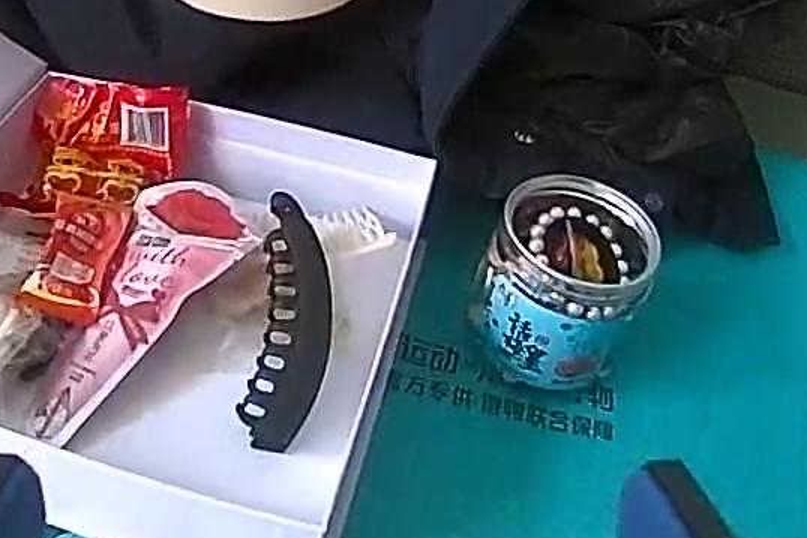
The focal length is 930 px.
With the gripper fingers opening to 3.9cm, is the blue-labelled jar narrow enough to fit between them? Reply YES or NO.
NO
Going by the photo, to move the blue-labelled jar to where the pink packet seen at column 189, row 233 is, would you go right or left?
left
